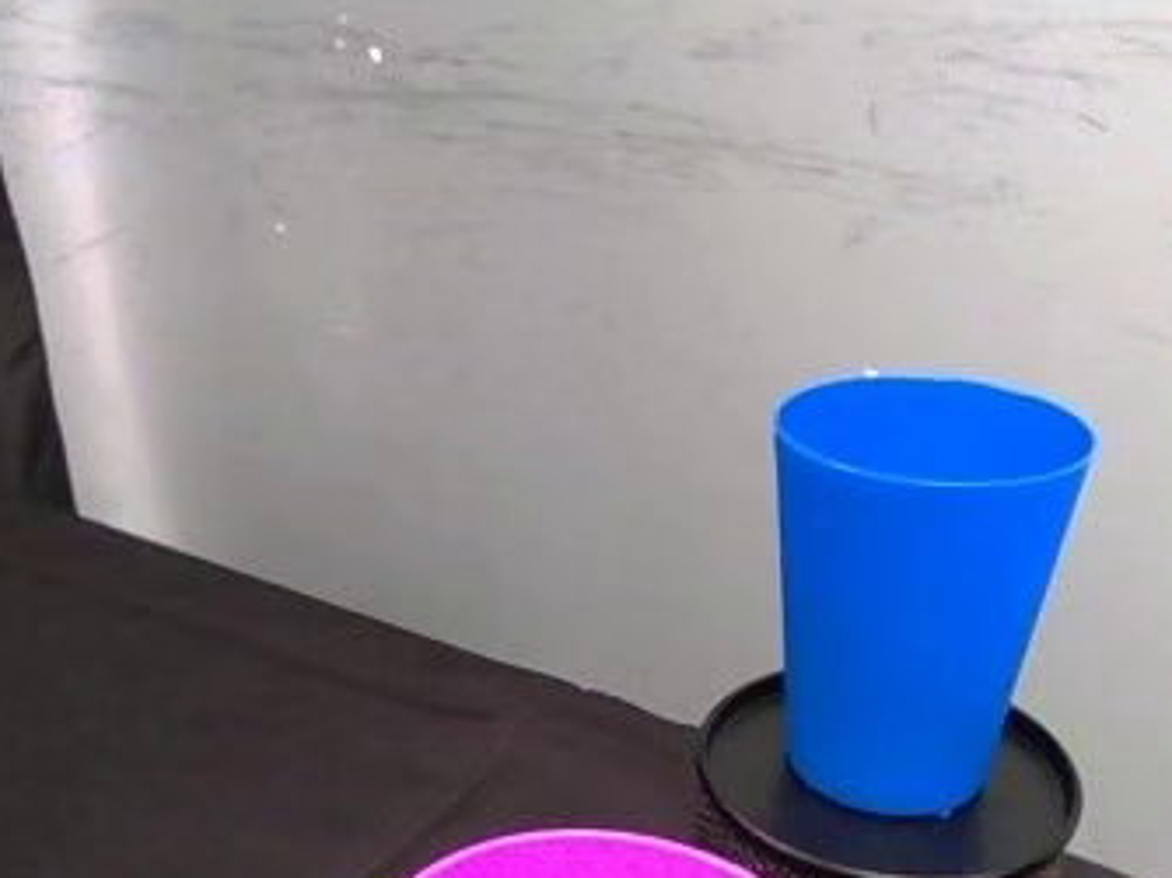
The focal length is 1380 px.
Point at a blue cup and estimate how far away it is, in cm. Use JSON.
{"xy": [925, 487], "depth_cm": 25.3}
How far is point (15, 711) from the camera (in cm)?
51.2
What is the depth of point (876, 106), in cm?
66.4
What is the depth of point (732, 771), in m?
0.314
